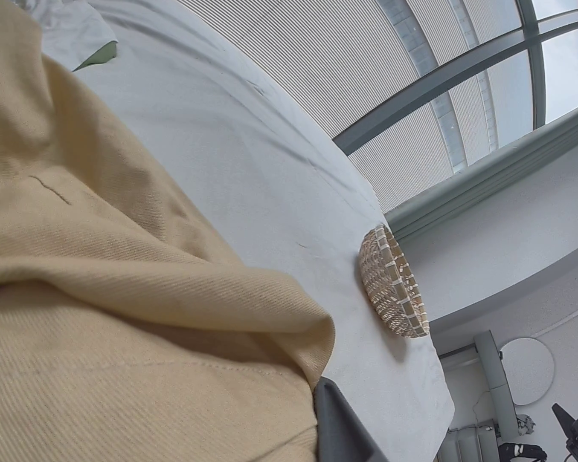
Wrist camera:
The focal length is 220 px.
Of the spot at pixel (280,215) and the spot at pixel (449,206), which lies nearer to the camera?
spot at pixel (280,215)
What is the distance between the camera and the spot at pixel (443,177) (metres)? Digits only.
1.49
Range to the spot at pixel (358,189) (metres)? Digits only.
0.98
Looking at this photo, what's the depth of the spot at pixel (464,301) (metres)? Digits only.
1.34
